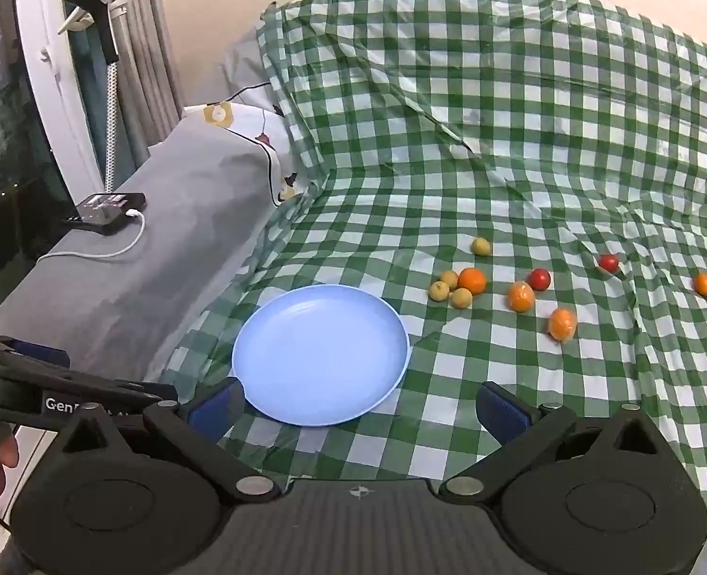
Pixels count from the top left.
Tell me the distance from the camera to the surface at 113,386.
Roughly 125 mm.
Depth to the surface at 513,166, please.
Roughly 606 mm.
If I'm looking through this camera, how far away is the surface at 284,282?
Roughly 465 mm.
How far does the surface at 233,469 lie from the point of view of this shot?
Roughly 60 mm.
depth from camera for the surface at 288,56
Roughly 598 mm.
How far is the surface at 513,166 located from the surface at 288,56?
Roughly 490 mm.
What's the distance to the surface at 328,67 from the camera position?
Roughly 610 mm.
